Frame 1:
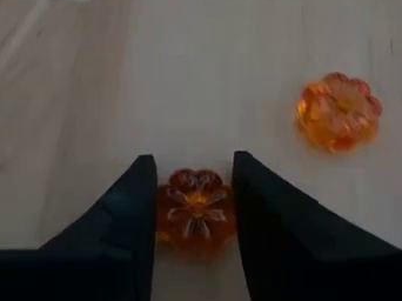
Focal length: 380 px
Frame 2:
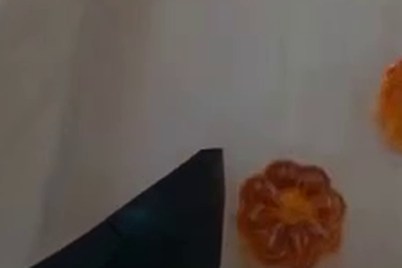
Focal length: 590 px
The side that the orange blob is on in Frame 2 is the right.
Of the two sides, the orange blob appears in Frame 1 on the right.
